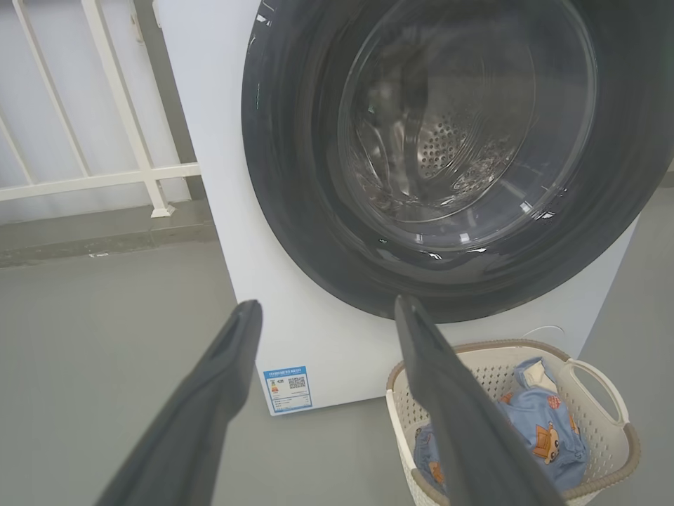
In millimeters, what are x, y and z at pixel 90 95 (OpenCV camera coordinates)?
(-732, -467, 1029)

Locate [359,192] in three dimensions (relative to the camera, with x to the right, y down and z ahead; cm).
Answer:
(2.8, -7.2, 42.6)

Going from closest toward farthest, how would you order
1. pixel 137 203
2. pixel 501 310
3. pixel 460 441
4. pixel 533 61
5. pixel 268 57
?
pixel 460 441 < pixel 268 57 < pixel 533 61 < pixel 501 310 < pixel 137 203

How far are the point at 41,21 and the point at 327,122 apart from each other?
3.536 ft

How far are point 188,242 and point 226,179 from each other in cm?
92.5

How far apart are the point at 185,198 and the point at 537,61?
115.2 cm

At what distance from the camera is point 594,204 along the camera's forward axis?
0.419 meters

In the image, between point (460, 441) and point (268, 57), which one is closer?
point (460, 441)

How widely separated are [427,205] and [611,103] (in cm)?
22.8

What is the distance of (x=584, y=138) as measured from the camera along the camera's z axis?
0.403 m

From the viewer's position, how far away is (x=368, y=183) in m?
0.432

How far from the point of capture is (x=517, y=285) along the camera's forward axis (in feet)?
1.499

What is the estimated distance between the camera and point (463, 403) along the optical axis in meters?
0.068

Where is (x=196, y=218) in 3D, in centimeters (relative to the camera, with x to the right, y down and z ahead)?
(-47.5, -11.6, 118.5)

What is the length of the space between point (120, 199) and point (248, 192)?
3.598 feet

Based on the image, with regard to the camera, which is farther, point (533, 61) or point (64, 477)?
point (64, 477)

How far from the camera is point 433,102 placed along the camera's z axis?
0.414 m

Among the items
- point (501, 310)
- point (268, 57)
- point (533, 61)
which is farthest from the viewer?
point (501, 310)

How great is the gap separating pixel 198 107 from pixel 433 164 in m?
0.284

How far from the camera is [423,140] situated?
436 mm

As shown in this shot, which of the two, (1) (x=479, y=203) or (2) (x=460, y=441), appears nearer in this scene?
(2) (x=460, y=441)

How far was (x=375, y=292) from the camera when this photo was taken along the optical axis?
442mm

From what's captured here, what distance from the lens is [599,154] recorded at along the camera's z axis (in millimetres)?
401
